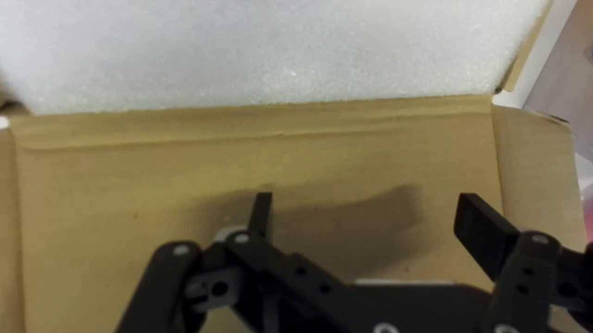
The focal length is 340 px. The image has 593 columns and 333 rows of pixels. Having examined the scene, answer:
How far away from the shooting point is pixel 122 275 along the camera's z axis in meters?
0.15

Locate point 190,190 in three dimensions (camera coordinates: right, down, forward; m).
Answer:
(-0.052, 0.011, 0.164)

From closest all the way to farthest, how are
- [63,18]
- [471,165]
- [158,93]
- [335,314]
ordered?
[335,314] < [63,18] < [158,93] < [471,165]

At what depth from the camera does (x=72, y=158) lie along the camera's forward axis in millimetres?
154

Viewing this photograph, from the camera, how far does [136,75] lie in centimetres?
14.7

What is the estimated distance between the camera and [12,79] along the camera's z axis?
0.447ft

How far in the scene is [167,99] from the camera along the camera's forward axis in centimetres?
15.9

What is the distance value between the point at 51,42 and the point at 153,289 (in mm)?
104

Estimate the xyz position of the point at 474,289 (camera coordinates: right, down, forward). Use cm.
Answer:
(4.9, 3.4, 9.5)

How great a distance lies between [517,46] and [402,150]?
0.08 m

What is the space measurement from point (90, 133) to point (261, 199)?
0.09m

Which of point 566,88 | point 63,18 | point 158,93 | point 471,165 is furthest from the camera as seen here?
point 566,88

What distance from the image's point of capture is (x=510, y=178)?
0.640ft

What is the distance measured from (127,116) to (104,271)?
0.07 metres

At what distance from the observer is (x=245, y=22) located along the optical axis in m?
0.14

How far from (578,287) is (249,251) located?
0.355 ft

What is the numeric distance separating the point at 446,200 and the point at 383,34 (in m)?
0.10

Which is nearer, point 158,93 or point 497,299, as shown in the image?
point 497,299

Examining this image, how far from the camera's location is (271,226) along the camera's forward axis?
0.505 ft

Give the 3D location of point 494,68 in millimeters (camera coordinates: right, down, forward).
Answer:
(106, -54, 184)

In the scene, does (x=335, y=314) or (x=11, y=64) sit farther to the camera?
(x=11, y=64)

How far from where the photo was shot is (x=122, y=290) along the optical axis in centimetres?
15.4

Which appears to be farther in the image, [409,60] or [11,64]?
[409,60]
